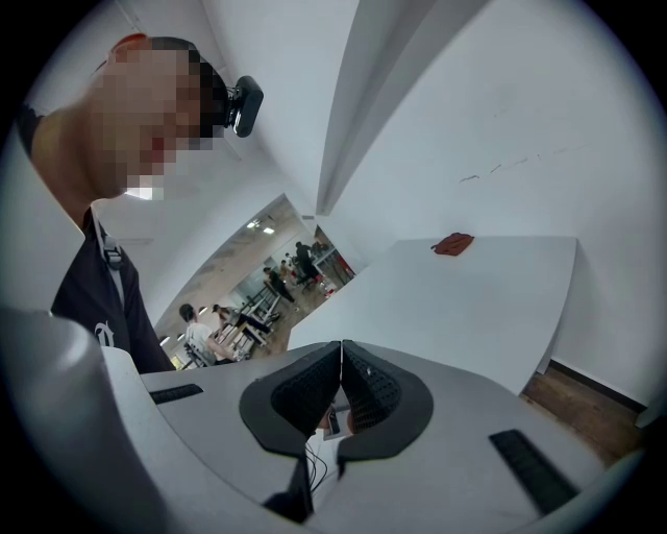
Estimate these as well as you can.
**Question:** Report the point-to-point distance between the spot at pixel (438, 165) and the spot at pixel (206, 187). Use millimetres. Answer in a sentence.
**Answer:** From the spot at pixel (438, 165) to the spot at pixel (206, 187) it is 2893 millimetres.

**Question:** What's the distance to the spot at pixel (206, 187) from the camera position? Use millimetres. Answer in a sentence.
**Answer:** Looking through the camera, the spot at pixel (206, 187) is about 1884 millimetres away.

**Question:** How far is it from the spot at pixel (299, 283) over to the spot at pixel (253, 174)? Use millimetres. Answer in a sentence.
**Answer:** Measured in 3D, the distance from the spot at pixel (299, 283) to the spot at pixel (253, 174) is 2953 millimetres.

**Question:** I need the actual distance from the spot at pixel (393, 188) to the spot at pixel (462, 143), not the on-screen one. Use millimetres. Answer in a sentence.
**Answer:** A string stretched from the spot at pixel (393, 188) to the spot at pixel (462, 143) would measure 415 millimetres.

